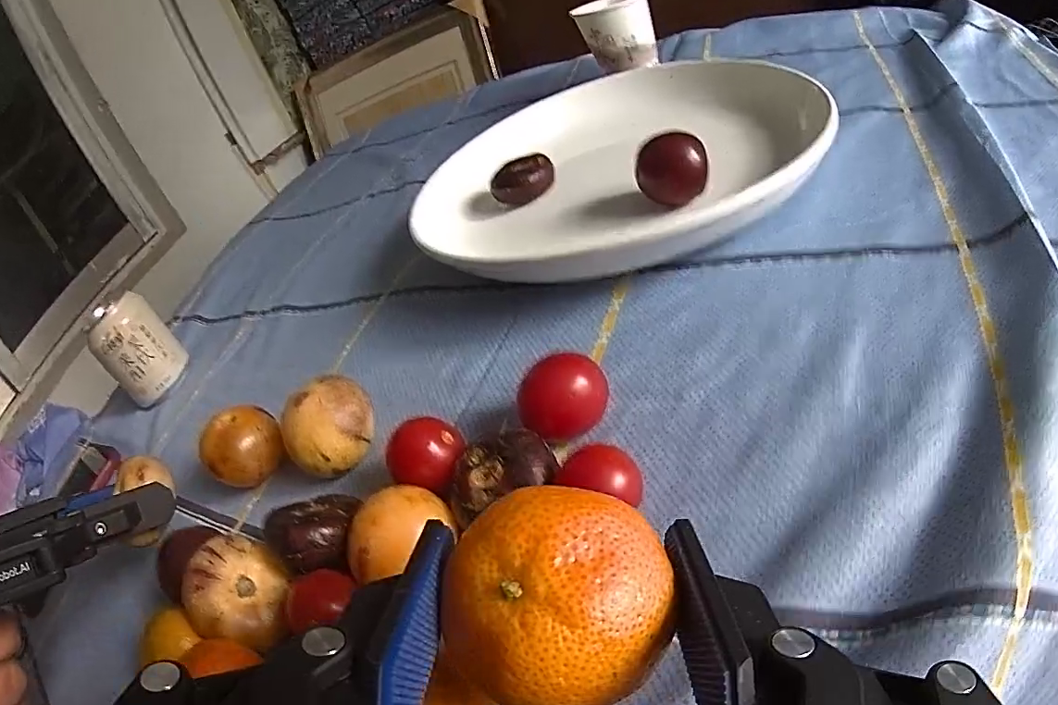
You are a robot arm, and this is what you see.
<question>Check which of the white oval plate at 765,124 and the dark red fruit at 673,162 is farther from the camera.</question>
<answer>the white oval plate</answer>
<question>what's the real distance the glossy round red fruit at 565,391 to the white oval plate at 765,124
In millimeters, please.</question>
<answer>240 mm</answer>
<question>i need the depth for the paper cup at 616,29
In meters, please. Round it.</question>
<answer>0.43 m</answer>
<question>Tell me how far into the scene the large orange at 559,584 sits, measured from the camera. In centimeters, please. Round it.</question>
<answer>9 cm</answer>
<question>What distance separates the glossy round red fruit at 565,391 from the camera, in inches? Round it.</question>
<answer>8 in</answer>
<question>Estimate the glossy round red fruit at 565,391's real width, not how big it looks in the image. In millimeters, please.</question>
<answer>31 mm</answer>
